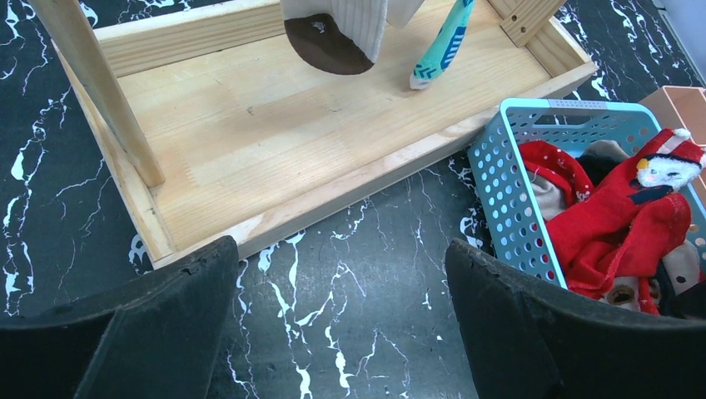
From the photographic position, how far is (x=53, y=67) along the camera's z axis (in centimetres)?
34.7

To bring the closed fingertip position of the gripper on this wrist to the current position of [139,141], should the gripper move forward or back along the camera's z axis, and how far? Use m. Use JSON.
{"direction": "forward", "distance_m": 0.105}

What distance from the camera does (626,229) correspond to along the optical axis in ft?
1.131

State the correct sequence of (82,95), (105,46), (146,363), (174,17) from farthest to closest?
(174,17) > (105,46) > (82,95) > (146,363)

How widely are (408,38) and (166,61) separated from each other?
29.6 cm

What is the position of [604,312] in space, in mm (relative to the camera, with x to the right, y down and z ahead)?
(53, 23, 73)

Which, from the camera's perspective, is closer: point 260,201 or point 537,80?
point 260,201

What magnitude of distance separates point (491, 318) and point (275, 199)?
27.0 cm

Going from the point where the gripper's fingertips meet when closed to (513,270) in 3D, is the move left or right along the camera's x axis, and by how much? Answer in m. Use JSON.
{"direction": "right", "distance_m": 0.051}

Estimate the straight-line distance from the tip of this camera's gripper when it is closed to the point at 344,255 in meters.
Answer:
0.201

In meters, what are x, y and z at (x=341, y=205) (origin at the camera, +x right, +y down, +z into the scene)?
(-0.005, 0.003, 0.350)

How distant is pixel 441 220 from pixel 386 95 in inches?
6.38

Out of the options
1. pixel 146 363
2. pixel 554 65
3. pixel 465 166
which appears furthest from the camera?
pixel 554 65

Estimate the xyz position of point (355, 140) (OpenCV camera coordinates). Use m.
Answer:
(0.010, -0.069, 0.393)

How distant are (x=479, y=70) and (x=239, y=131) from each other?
331 mm

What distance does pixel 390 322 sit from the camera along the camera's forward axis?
0.334 meters

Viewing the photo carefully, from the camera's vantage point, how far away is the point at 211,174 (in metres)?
0.340

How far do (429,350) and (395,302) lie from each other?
0.053m

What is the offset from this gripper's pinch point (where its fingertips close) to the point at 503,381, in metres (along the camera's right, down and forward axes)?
(0.045, 0.030, -0.054)

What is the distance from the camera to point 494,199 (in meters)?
0.380

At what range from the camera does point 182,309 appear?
0.100 metres

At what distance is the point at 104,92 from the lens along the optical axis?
198 millimetres

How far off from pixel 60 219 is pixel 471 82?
47.3cm

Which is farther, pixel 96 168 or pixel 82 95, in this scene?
pixel 96 168

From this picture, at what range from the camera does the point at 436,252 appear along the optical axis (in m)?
0.373

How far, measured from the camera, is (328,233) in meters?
0.352

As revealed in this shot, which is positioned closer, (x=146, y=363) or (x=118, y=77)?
(x=146, y=363)
